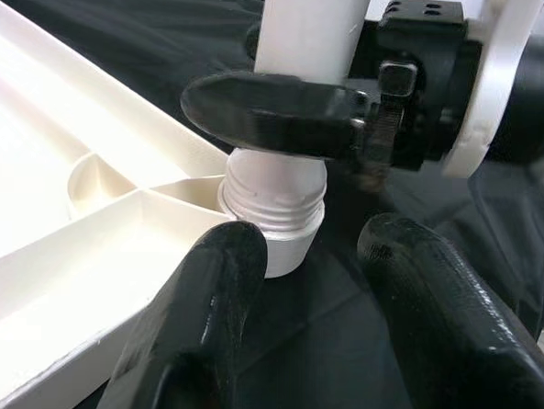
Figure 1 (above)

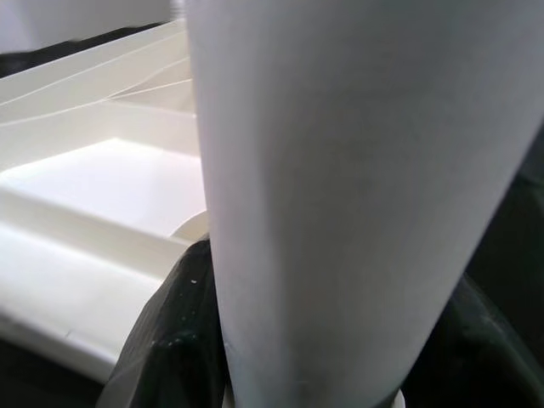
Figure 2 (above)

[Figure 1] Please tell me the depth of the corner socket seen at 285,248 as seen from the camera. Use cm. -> around 17.3 cm
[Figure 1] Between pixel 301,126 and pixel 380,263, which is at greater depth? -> pixel 301,126
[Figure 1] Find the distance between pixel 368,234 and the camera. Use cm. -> around 9.2 cm
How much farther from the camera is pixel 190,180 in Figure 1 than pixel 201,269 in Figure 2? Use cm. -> 12.4 cm
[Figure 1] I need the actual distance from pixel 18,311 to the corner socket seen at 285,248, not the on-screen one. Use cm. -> around 10.9 cm
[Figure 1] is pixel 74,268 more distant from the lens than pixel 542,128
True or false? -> true
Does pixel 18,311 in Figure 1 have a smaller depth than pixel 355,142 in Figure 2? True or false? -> false
